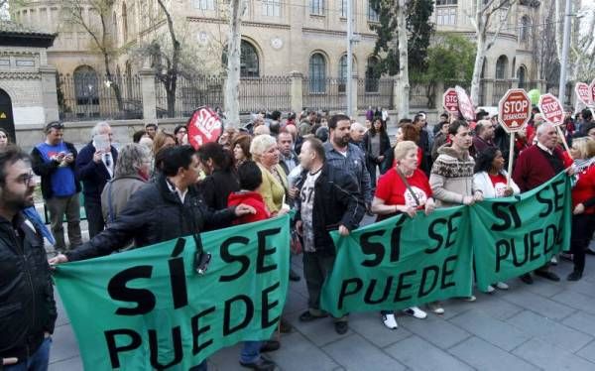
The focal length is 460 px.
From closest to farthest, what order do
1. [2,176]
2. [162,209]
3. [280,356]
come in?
[2,176] → [162,209] → [280,356]

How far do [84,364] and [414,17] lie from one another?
33711 millimetres

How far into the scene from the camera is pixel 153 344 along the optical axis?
3285 millimetres

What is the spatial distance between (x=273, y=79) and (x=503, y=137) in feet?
68.5

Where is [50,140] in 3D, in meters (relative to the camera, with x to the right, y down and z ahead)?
(-3.41, -0.62, 6.36)

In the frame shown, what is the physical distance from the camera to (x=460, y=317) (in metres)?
4.73

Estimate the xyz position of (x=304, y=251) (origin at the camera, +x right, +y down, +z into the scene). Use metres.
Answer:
(0.07, 0.66, 4.61)

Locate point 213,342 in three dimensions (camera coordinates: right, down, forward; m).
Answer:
(-0.65, 1.21, 3.57)

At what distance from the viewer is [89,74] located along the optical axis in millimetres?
23969

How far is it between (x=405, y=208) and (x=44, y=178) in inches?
195

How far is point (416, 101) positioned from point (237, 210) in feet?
115

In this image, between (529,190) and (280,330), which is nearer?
(280,330)

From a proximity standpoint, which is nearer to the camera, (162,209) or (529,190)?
(162,209)

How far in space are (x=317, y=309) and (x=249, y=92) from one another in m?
26.4

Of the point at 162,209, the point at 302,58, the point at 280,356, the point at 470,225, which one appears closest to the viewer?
the point at 162,209

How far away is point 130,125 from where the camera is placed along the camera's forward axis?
65.9 ft

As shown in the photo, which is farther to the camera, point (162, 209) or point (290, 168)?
point (290, 168)

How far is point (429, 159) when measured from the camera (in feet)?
29.3

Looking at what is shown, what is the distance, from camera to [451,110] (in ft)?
38.5

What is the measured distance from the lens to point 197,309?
343 cm

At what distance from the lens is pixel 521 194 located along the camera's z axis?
17.0 feet

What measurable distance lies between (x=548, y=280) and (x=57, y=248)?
676 centimetres

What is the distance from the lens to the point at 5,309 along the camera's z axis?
233cm
